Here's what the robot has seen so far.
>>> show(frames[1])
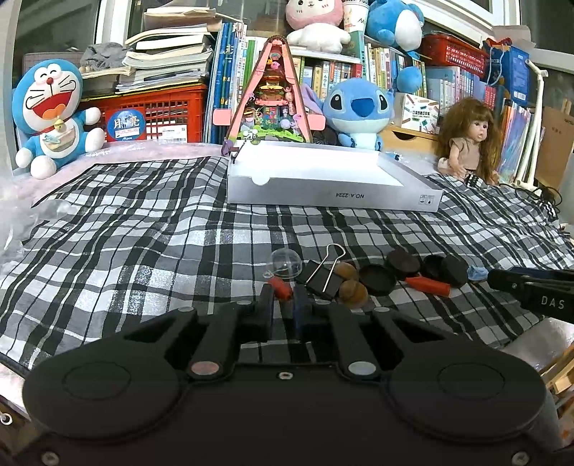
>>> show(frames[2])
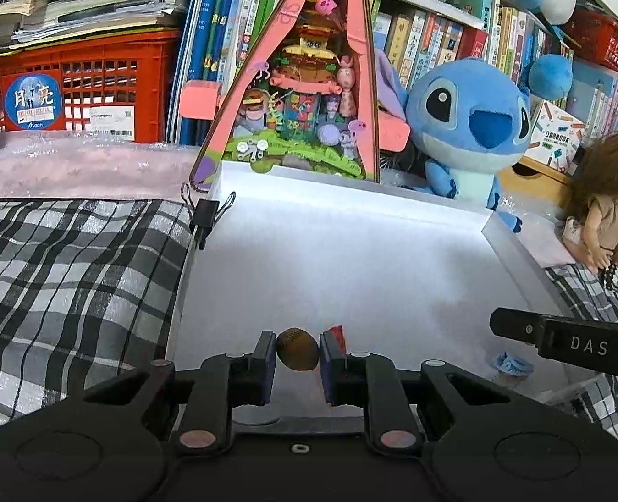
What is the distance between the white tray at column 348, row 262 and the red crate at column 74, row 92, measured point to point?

36.5 cm

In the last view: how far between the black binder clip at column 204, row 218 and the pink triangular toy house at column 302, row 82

15.1 cm

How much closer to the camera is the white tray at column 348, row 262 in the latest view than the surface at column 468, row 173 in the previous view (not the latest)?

30.9 cm

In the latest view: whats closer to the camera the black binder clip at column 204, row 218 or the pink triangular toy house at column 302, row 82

The black binder clip

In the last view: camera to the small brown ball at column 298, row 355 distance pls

15.4 cm

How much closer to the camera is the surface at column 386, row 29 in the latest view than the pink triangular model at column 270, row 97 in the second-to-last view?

10.5 cm

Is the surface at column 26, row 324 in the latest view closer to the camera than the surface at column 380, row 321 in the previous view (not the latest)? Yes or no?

No

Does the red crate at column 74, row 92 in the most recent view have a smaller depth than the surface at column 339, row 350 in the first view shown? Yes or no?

No

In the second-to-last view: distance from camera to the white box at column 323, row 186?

30.9 cm

